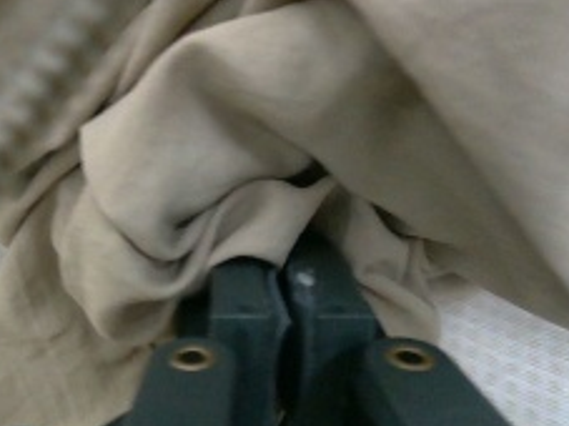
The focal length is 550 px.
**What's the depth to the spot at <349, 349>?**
7.5 centimeters

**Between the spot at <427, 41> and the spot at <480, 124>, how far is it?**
1.2 centimeters

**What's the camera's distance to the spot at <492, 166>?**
7.1 centimeters

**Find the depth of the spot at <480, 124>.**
6.9 centimeters

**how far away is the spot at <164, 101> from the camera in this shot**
7.7 centimeters

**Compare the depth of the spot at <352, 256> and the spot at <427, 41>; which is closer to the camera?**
the spot at <427, 41>

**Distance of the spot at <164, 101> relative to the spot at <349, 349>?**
4.4 centimeters

